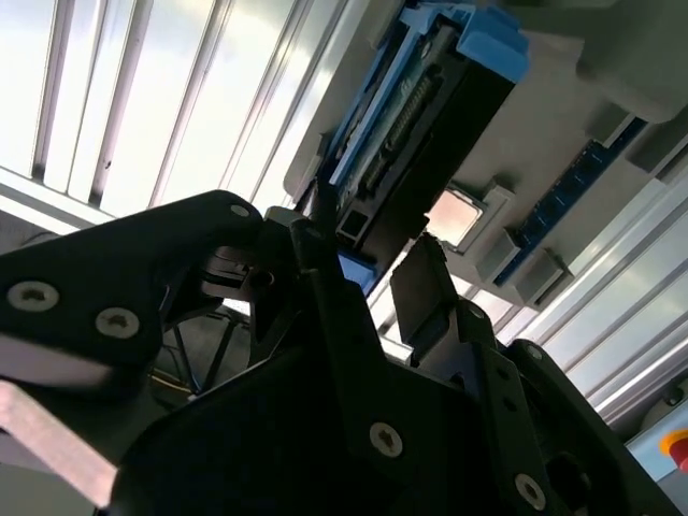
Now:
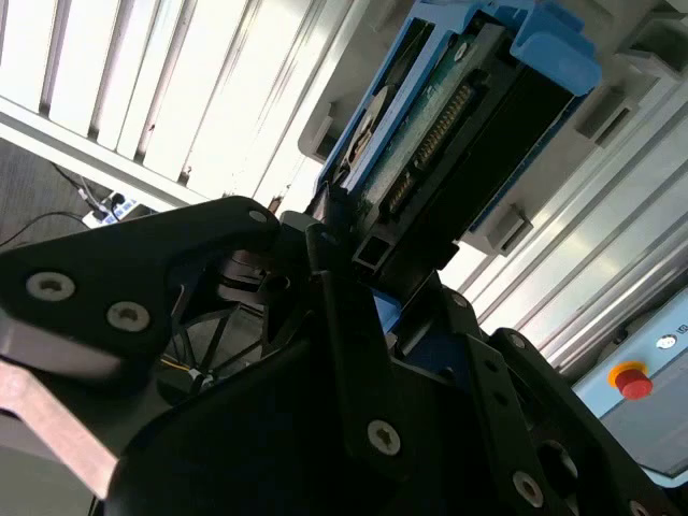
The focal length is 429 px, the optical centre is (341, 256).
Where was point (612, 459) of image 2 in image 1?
on the gripper
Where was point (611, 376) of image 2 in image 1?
[665, 443]
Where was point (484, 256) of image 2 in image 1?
[510, 306]
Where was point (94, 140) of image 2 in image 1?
[39, 181]
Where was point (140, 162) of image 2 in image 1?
[96, 206]
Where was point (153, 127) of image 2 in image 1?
[109, 164]
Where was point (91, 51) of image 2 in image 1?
[26, 76]
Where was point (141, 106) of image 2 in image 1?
[92, 140]
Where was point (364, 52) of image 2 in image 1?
[361, 70]
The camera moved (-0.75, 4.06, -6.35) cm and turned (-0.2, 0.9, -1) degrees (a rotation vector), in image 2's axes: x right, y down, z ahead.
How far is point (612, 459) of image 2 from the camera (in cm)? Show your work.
Match in image 1: it moves with the camera, so can't triangulate
Estimated depth ≈ 8.7 cm
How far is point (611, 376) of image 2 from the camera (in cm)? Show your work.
Match in image 1: (665, 443)
Lens distortion: small
With the camera's turn undone = (665, 443) rotated by (0.2, -0.9, 1) degrees = (651, 445)
Parallax in y = 445 − 376 = 69 px
Pixels from centre = 445 − 256 = 189 px
Depth = (focal length × move down − pixels from centre × move ahead) ÷ parallax = (429 × 4.06 − 189 × (-6.35)) ÷ 69 = (1741.74 − (-1200.15)) ÷ 69 = 2941.89 ÷ 69 = 42.6 cm
